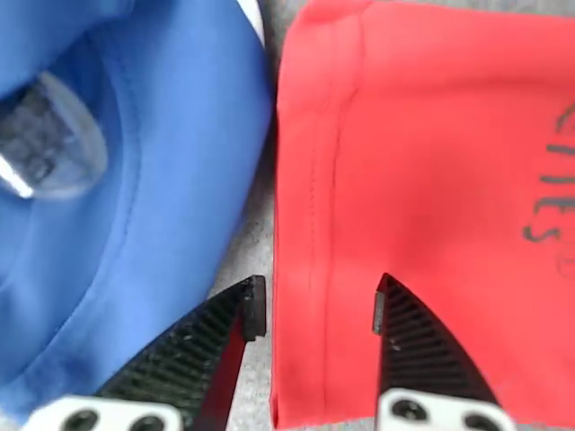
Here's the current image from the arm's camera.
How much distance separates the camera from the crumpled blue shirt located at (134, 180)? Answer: 135mm
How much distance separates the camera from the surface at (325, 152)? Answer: 129mm
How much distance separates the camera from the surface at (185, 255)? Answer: 143mm
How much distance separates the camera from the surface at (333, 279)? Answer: 144mm
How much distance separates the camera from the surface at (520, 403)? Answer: 156mm
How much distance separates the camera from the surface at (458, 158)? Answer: 129mm
